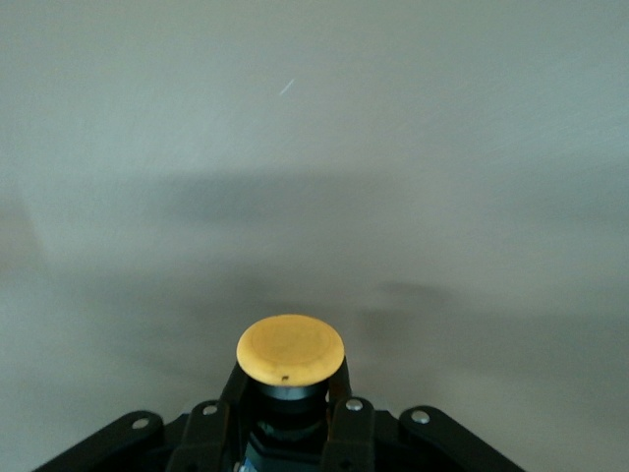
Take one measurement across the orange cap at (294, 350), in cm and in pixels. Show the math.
True size ≈ 4.0 cm
Edge pixels: (236, 350), (344, 350)
Size in pixels = 344 − 236 = 108 px
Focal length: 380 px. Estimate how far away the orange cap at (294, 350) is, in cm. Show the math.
Depth = focal length × true size / size in pixels = 380 × 4.0 / 108 = 14.1 cm
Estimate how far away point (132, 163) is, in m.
0.259
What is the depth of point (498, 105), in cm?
19.8
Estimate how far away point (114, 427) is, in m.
0.108
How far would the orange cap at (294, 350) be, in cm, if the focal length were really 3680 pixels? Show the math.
Depth = focal length × true size / size in pixels = 3680 × 4.0 / 108 = 136.3 cm
